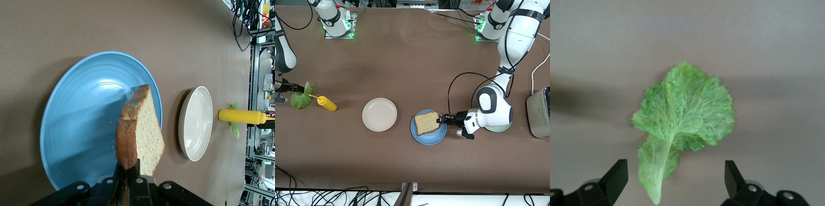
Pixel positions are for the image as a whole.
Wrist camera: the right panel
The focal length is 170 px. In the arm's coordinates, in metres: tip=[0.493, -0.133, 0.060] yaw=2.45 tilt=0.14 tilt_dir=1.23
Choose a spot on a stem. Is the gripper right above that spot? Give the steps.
Stem: at (657, 180)
Spot straight below the gripper: (677, 142)
Offset right in the picture ≈ -0.024 m
Offset up in the picture ≈ -0.038 m
Picture right, in the arm's axes = (cos(yaw), sin(yaw)) = (cos(2.45), sin(2.45)) = (-0.770, 0.638)
Picture up, in the arm's axes = (-sin(yaw), cos(yaw)) = (-0.638, -0.770)
Move = offset right × picture right + offset up × picture up = -0.024 × (-0.770, 0.638) + (-0.038) × (-0.638, -0.770) = (0.043, 0.014) m
Target = tip + move = (0.493, -0.133) + (0.043, 0.014) = (0.536, -0.119) m
Distance to move = √(0.043² + 0.014²) = 0.045 m
Lined up (within 0.02 m)? 0.045 ≥ 0.02, so no
